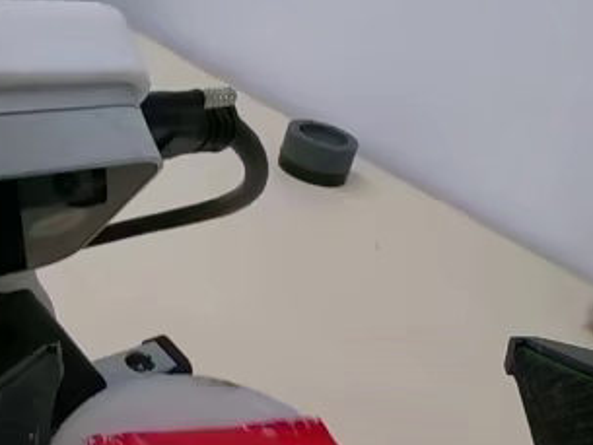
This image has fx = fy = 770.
1. Camera-to-point column 12, row 436 range?
7.8 cm
2. Identify whichever of point column 8, row 309 and point column 417, row 146 lies farther from the camera.
point column 417, row 146
3. Given point column 547, row 253 and point column 51, row 368, return the one farther from the camera.
point column 547, row 253
4. What's the depth of point column 32, row 43 in this frame?
10.8 cm
5. Looking at this photo, what's the depth of point column 53, row 154?
10.5 cm
